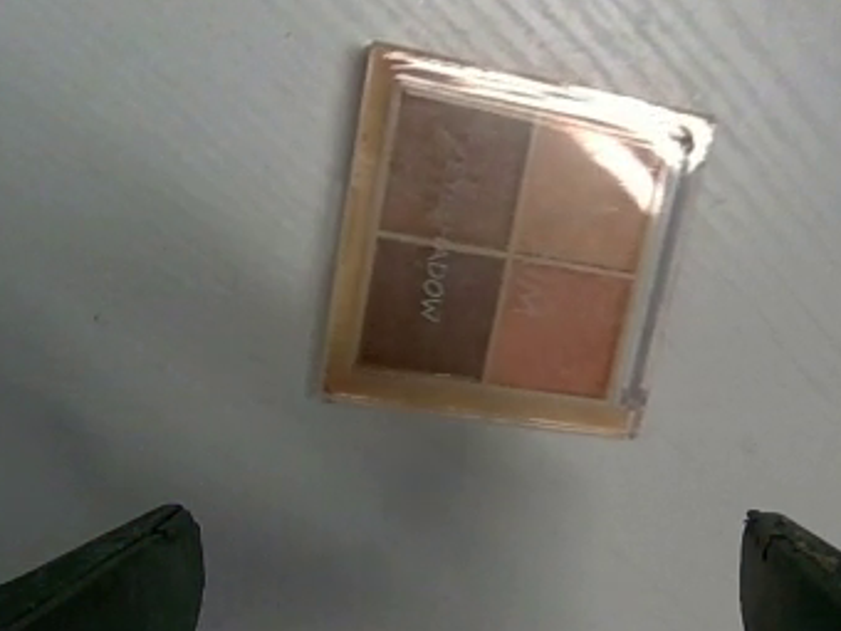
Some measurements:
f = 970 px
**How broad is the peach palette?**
67mm

